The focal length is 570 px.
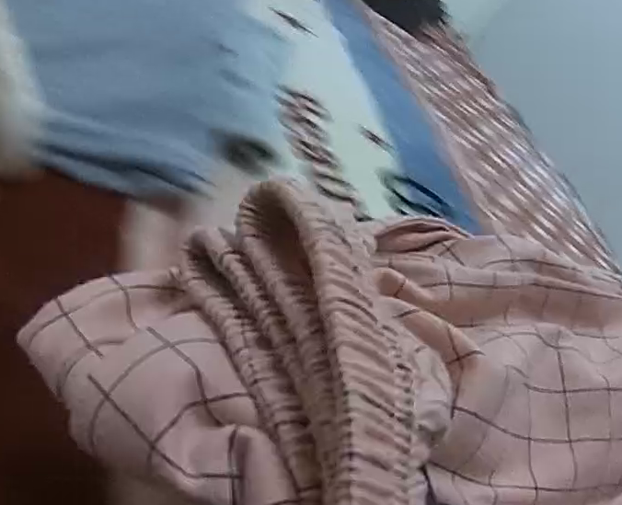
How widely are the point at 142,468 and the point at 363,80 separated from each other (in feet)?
1.857

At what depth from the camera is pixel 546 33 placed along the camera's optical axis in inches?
95.01

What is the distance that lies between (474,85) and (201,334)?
2.870 feet

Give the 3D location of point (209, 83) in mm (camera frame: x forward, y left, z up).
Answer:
(315, 59, 99)

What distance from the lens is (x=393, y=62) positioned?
0.718 meters

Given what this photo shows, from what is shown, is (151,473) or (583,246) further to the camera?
(583,246)

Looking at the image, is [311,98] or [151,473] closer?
[151,473]

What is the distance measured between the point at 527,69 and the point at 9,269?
269.6 centimetres

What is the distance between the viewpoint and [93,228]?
0.828 ft

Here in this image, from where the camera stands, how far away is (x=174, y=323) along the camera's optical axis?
0.364 ft

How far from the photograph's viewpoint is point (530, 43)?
98.19 inches

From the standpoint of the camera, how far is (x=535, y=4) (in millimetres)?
2507

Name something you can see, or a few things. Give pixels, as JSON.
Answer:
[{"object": "pink checked cotton pants", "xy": [536, 395]}]

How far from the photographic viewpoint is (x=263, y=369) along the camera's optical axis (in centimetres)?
10.0

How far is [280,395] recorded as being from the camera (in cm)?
9.6

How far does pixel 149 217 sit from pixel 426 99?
48.9 centimetres

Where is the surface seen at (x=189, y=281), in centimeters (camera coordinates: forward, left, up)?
(11.9, 2.6, -0.6)

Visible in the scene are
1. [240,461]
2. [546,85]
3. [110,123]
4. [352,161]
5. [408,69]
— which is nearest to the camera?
[240,461]
